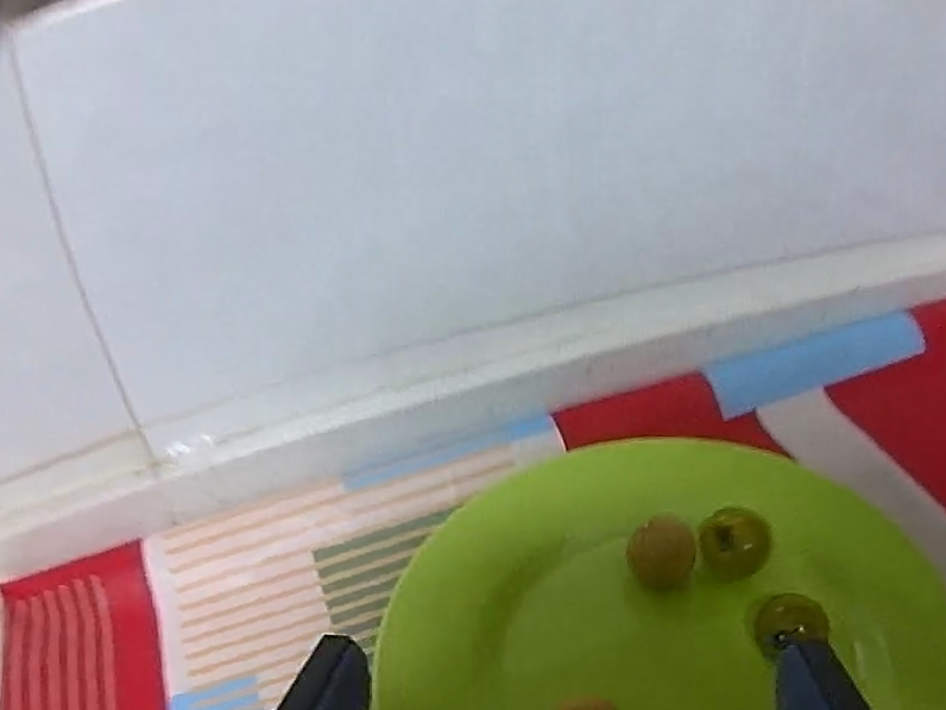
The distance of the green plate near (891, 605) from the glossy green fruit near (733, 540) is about 6.9cm.
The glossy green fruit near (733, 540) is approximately 2.9cm in width.
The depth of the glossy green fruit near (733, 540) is 27.8cm.
